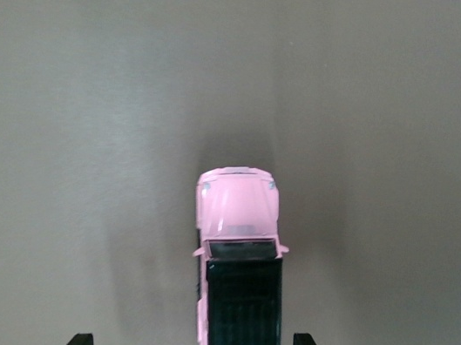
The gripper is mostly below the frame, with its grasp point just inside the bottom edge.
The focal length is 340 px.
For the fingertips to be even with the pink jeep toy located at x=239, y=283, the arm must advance 2 cm.
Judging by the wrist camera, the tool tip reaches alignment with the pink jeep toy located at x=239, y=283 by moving up.
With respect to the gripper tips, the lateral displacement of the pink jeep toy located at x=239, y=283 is 2 cm right.
